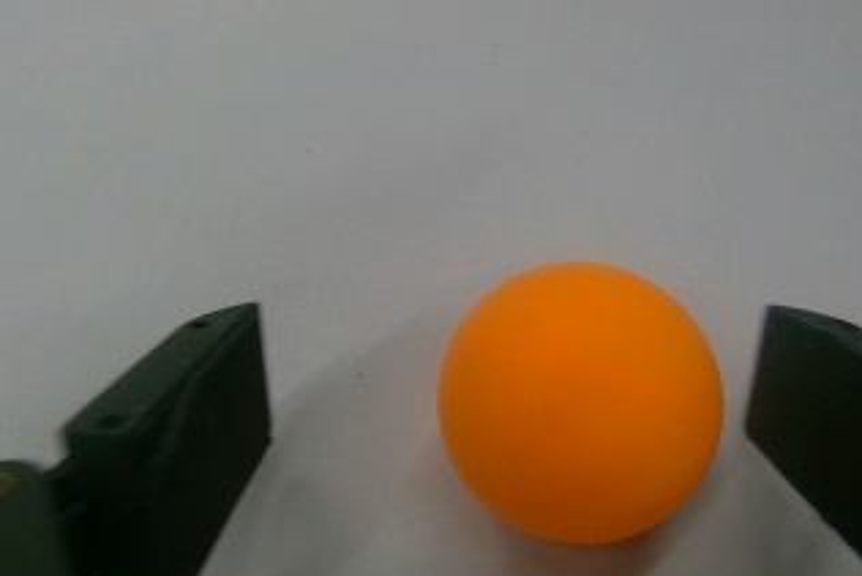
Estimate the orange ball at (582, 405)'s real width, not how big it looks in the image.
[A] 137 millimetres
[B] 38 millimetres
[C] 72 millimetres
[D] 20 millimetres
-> [B] 38 millimetres
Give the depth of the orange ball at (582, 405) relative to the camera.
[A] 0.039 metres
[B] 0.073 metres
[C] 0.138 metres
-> [B] 0.073 metres
